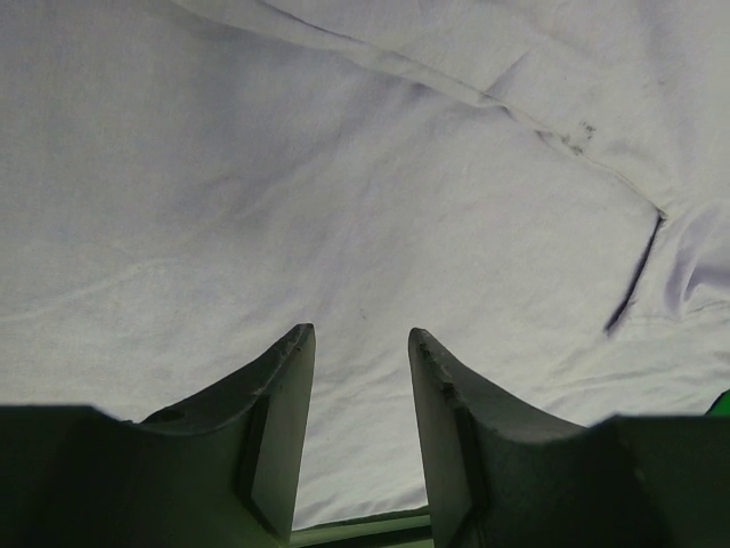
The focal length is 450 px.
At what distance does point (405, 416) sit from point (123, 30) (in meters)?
0.231

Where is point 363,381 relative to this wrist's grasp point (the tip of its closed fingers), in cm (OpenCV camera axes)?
(0.0, 3.7, 9.3)

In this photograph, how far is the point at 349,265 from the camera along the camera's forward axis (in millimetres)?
203

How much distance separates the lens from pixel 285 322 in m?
0.204

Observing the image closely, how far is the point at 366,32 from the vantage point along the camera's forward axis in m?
0.159

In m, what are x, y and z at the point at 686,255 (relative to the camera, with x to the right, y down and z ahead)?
(0.225, -0.016, 0.309)

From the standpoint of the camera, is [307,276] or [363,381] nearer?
[307,276]

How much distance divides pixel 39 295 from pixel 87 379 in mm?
42

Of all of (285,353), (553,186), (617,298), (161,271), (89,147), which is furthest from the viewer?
(617,298)

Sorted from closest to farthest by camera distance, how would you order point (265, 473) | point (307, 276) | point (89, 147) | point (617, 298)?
point (265, 473) → point (89, 147) → point (307, 276) → point (617, 298)

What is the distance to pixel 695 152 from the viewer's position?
260mm

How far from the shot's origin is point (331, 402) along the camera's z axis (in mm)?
239

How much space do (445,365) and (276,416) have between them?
40 millimetres

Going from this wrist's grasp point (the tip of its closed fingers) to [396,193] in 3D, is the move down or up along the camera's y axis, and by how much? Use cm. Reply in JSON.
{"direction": "up", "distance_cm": 5.6}

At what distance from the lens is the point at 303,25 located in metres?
0.150

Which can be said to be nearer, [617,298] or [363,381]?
[363,381]

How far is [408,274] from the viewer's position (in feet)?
0.718

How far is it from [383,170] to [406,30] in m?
0.053

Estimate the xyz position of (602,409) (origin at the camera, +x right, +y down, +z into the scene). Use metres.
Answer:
(0.198, 0.110, 0.370)

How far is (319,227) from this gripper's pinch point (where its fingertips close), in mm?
59

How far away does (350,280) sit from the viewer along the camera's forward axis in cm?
20.7

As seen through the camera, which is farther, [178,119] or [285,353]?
[178,119]

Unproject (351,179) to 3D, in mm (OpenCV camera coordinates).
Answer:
(-6, -41, 184)

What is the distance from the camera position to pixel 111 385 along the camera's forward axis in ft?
0.606

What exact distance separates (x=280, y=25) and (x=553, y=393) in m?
0.297

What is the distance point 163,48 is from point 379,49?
0.074 metres

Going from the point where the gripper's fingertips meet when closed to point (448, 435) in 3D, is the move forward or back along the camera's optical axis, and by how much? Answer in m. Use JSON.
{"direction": "back", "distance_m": 0.076}
